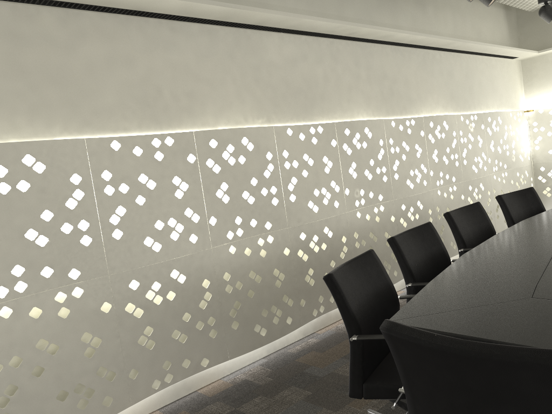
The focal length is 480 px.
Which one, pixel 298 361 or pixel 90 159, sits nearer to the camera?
pixel 90 159

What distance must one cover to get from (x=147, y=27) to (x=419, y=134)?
2540mm

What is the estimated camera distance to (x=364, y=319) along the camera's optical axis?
171cm

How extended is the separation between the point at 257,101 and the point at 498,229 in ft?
11.1

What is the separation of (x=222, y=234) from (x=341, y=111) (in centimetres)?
143

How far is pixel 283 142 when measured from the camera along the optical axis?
3.07 metres

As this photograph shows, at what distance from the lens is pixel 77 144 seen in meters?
2.19

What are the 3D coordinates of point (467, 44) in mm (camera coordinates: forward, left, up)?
(4415, -1770, 1501)

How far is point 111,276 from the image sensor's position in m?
2.28

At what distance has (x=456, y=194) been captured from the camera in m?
4.56

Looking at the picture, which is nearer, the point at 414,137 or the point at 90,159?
the point at 90,159

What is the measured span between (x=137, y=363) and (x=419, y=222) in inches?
105

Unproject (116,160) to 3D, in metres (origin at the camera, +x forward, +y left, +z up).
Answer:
(2.32, 0.78, 0.23)

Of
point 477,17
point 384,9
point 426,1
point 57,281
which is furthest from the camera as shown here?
point 477,17

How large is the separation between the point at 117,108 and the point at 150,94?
0.21 m

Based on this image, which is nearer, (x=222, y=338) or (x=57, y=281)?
(x=57, y=281)

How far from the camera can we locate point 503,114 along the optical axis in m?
5.30

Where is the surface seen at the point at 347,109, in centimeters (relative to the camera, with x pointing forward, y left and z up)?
(360, -54, 74)

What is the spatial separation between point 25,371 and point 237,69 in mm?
1953

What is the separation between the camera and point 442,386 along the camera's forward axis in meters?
1.04

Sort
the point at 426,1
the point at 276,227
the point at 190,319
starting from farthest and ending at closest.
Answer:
the point at 426,1
the point at 276,227
the point at 190,319

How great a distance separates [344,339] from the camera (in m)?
3.06

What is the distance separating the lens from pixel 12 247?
6.58 feet
